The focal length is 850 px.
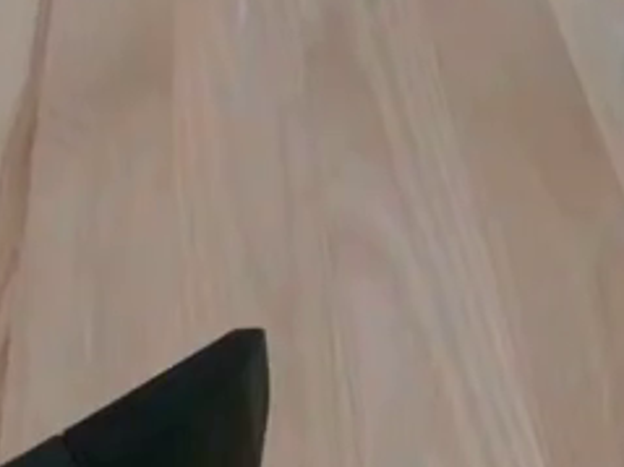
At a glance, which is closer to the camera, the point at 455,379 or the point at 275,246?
the point at 455,379

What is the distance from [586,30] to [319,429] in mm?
176

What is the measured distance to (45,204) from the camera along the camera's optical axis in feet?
0.91

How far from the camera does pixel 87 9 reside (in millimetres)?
330

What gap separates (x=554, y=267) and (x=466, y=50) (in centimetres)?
9.4

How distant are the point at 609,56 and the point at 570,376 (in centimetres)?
12.7

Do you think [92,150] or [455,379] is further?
[92,150]

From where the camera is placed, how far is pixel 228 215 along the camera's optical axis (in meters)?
0.27

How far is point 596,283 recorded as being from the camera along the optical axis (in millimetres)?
238

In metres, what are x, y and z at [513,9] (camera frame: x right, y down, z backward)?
(0.075, -0.084, -0.308)

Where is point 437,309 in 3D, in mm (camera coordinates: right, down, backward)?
(36, 22, -240)

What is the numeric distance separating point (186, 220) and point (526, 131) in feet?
0.37

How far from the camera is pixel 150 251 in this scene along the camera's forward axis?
0.26 meters

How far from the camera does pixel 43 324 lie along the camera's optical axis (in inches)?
9.86

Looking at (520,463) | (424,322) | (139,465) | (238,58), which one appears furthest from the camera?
(238,58)

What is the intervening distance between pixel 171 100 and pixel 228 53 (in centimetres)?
2.9

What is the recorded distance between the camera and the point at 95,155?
286mm

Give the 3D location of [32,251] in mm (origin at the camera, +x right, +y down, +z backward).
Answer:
(-84, 5, -266)

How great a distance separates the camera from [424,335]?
0.772 feet

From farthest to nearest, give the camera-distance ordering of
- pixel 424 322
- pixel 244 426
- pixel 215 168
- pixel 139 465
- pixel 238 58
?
pixel 238 58
pixel 215 168
pixel 424 322
pixel 244 426
pixel 139 465

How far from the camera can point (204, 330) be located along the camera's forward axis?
0.801ft

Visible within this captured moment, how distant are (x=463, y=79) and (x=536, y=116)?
0.03 m
